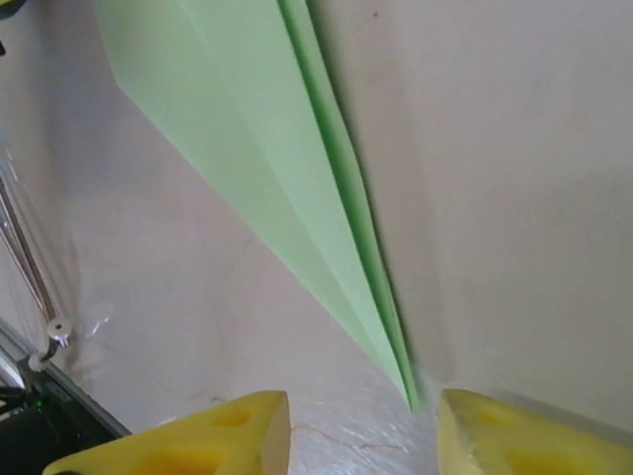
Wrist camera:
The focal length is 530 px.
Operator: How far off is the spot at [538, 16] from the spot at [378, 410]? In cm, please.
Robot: ~9.3 cm
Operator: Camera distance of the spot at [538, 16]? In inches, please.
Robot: ~2.8 in
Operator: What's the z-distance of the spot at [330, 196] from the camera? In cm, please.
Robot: ~11.4 cm
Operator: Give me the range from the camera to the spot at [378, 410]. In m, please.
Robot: ~0.128 m
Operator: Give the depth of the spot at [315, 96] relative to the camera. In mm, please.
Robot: ~108 mm
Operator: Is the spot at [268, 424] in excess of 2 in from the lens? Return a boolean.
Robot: true
